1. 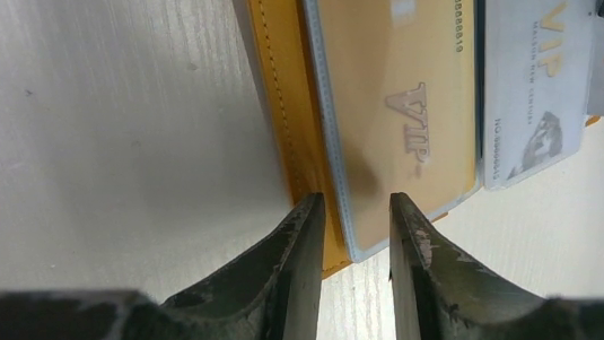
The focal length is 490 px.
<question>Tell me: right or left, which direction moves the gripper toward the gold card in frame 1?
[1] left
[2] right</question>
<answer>2</answer>
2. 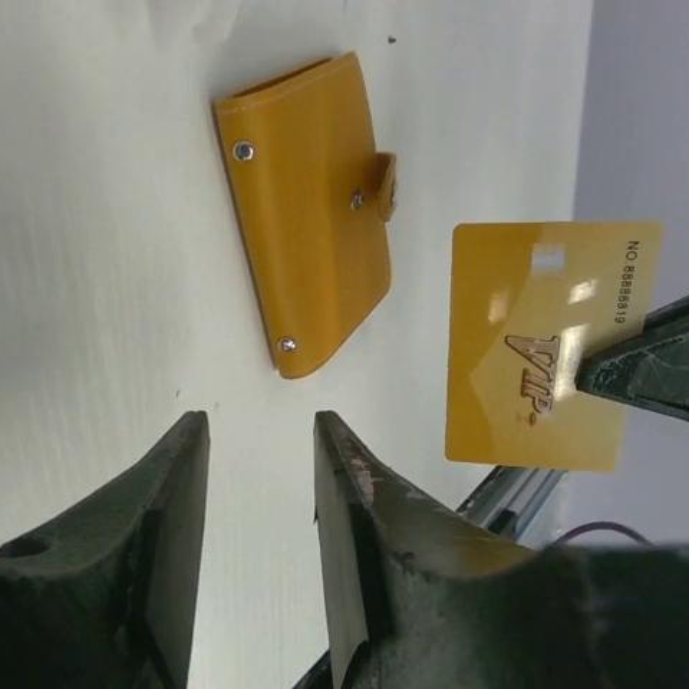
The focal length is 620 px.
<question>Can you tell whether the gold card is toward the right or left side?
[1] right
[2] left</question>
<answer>1</answer>
